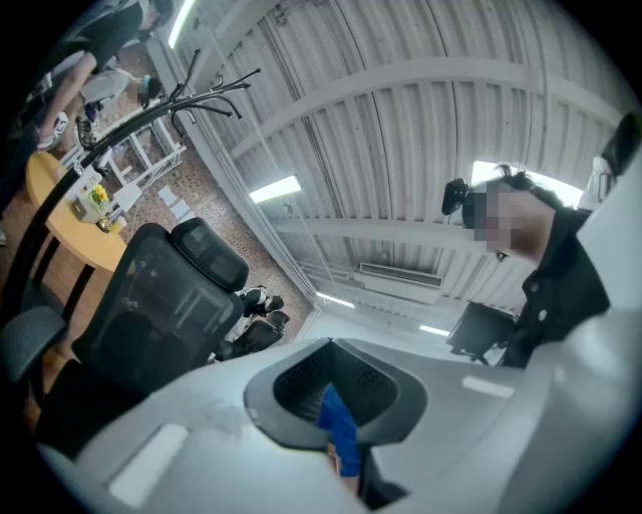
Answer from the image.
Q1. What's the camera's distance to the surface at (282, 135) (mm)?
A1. 1722mm

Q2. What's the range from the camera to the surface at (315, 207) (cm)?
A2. 250.6cm

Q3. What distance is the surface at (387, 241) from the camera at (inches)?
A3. 89.9in

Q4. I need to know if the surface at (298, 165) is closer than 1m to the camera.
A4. nope

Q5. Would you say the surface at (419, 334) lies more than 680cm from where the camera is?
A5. nope

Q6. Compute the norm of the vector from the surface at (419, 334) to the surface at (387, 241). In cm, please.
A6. 267.6cm

